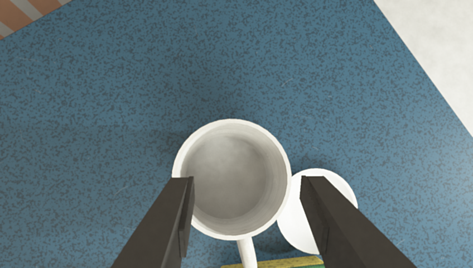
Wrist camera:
- So is pixel <212, 150> left of the fingers, or right of them?
- Looks like left.
- how to center the jaws on pixel <169, 13>? left or right, up or down, how much
- Approximately 7.1 cm to the left and 6.2 cm up.
- After going 8 cm forward, am I still short of the mug at <235, 181>? (yes/no)
- Yes
- How far is pixel <71, 161> laterally from where the fingertips are?
- From here, 16.6 cm to the left.
- How far must you still advance to be level with pixel <71, 161>?
- It's 18.0 cm.
